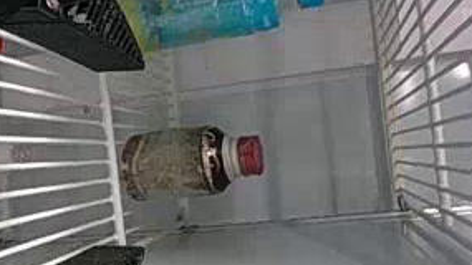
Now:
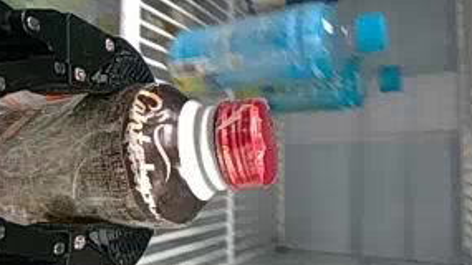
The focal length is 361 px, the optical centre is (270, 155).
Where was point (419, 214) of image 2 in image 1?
[343, 163]
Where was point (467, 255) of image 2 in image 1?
[399, 198]
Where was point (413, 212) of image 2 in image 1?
[336, 162]
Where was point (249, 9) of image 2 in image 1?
out of view
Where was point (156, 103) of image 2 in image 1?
moved
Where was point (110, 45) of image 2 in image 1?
moved
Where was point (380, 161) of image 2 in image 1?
[294, 109]
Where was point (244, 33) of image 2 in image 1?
out of view
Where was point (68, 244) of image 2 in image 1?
on the gripper
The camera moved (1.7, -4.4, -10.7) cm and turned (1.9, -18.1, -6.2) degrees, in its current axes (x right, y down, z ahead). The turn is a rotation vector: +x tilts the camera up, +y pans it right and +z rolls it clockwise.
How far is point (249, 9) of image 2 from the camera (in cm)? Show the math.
In image 1: out of view, so can't triangulate
Depth ≈ 49.7 cm
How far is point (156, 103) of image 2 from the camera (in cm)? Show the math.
In image 1: it moved, so can't triangulate
Depth ≈ 14.4 cm
